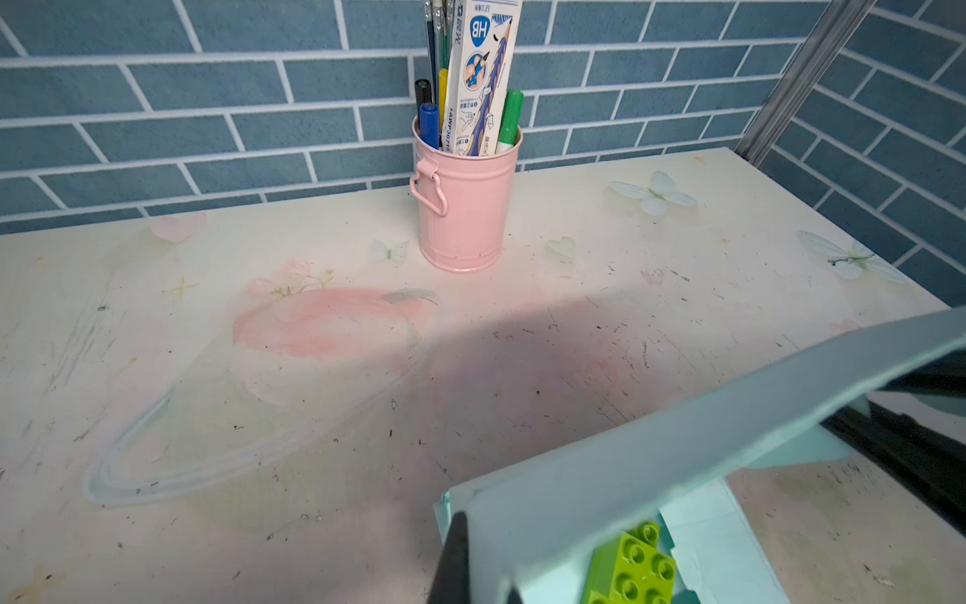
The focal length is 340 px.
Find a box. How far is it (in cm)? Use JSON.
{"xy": [484, 19], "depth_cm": 24.1}
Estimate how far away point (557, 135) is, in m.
0.482
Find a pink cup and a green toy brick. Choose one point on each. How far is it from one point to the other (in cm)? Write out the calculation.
Pink cup: at (464, 187), depth: about 29.1 cm
Green toy brick: at (632, 573), depth: about 17.8 cm
Gap in the image plane: about 25.0 cm
Depth gap = 29.1 - 17.8 = 11.3 cm
Straight-line distance = sqrt(gap in the image plane^2 + depth gap^2) = sqrt(25.0^2 + 11.3^2) = 27.4 cm
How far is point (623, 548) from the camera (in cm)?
18.4
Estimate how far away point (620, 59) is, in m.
0.432
